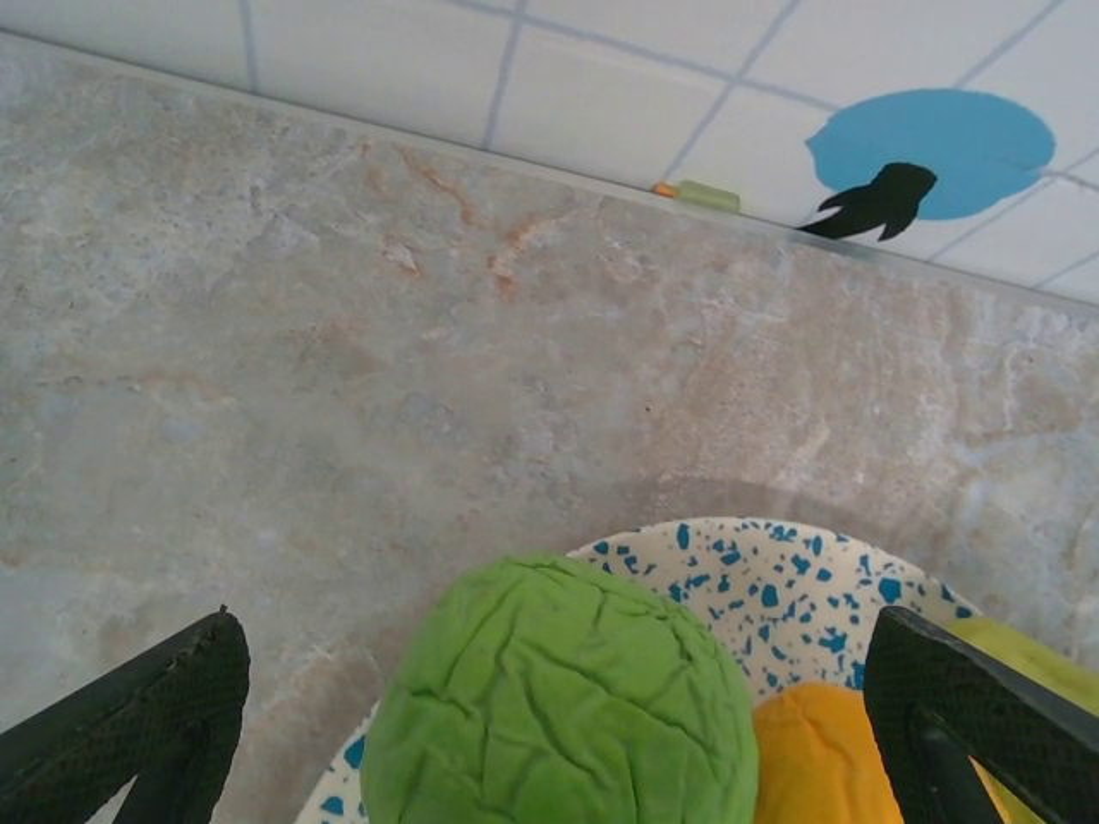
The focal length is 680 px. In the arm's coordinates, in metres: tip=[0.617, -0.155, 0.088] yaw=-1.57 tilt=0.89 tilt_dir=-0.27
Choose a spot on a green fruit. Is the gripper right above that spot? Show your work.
Green fruit: at (567, 723)
Going straight down, the gripper lands at: (533, 649)
Error right in the picture ~ 0.005 m
Error up in the picture ~ -0.010 m
Picture right, in the arm's axes = (cos(yaw), sin(yaw)) = (cos(-1.57), sin(-1.57)) = (0.001, -1.000)
Picture up, in the arm's axes = (-sin(yaw), cos(yaw)) = (1.000, 0.001)
Move = error right * picture right + error up * picture up = 0.005 * (0.001, -1.000) + (-0.010) * (1.000, 0.001) = (-0.010, -0.005) m
Target = tip + move = (0.617, -0.155) + (-0.010, -0.005) = (0.607, -0.160) m
Length of the move = sqrt((-0.010)**2 + (-0.005)**2) = 0.011 m
Lined up (within 0.02 m)? 0.011 < 0.02, so yes
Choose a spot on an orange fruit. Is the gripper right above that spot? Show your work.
Orange fruit: at (816, 756)
Going straight down, the gripper lands at: (533, 649)
Error right in the picture ~ 0.062 m
Error up in the picture ~ -0.019 m
Picture right, in the arm's axes = (cos(yaw), sin(yaw)) = (cos(-1.57), sin(-1.57)) = (0.001, -1.000)
Picture up, in the arm's axes = (-sin(yaw), cos(yaw)) = (1.000, 0.001)
Move = error right * picture right + error up * picture up = 0.062 * (0.001, -1.000) + (-0.019) * (1.000, 0.001) = (-0.019, -0.062) m
Target = tip + move = (0.617, -0.155) + (-0.019, -0.062) = (0.598, -0.217) m
Length of the move = sqrt((-0.019)**2 + (-0.062)**2) = 0.065 m
Lined up (within 0.02 m)? 0.065 >= 0.02, so no
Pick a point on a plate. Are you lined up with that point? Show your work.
Plate: at (807, 575)
Going straight down, the gripper lands at: (533, 649)
Error right in the picture ~ 0.099 m
Error up in the picture ~ 0.022 m
Picture right, in the arm's axes = (cos(yaw), sin(yaw)) = (cos(-1.57), sin(-1.57)) = (0.001, -1.000)
Picture up, in the arm's axes = (-sin(yaw), cos(yaw)) = (1.000, 0.001)
Move = error right * picture right + error up * picture up = 0.099 * (0.001, -1.000) + 0.022 * (1.000, 0.001) = (0.022, -0.099) m
Target = tip + move = (0.617, -0.155) + (0.022, -0.099) = (0.639, -0.254) m
Length of the move = sqrt(0.022**2 + (-0.099)**2) = 0.101 m
Lined up (within 0.02 m)? 0.101 >= 0.02, so no
